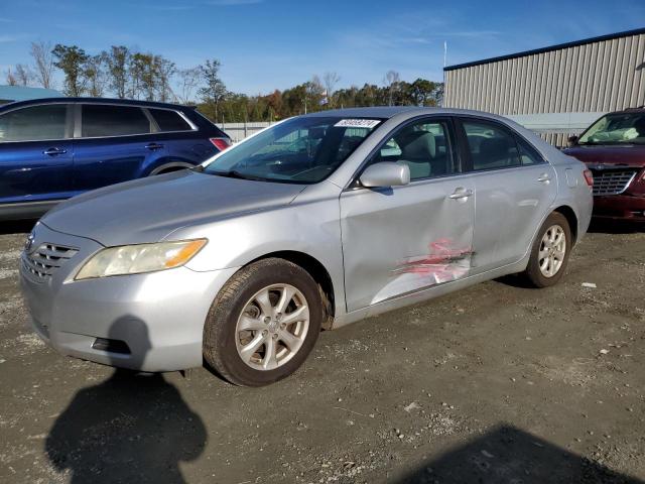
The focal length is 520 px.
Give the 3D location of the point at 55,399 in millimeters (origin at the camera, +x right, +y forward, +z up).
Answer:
(-1450, 2812, -858)

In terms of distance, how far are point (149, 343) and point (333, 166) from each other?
1518mm

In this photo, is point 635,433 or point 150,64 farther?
point 150,64

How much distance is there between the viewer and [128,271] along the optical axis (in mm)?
2504

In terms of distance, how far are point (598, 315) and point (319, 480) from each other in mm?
2948

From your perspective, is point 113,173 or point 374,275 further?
point 113,173

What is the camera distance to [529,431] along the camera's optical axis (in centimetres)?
254

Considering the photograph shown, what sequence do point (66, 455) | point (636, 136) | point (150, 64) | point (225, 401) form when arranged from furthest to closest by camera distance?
point (150, 64)
point (636, 136)
point (225, 401)
point (66, 455)

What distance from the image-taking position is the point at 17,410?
270 cm

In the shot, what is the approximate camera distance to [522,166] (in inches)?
169

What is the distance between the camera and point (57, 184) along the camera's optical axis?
6137mm

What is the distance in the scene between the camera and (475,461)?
2.32m

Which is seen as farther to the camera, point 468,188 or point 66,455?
point 468,188

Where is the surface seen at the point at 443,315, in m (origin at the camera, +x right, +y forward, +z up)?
(0.96, 4.07, -0.58)

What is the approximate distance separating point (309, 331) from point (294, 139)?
1.53 meters

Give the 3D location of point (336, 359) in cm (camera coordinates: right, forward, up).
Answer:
(9, 331, -75)

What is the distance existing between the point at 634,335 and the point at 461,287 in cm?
126

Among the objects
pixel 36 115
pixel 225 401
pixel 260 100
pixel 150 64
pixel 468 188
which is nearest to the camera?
pixel 225 401

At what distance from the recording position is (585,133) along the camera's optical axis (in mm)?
8594

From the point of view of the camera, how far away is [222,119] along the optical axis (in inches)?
1556

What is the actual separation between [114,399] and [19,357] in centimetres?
95

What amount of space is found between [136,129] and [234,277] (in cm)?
474

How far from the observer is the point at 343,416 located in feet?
8.73
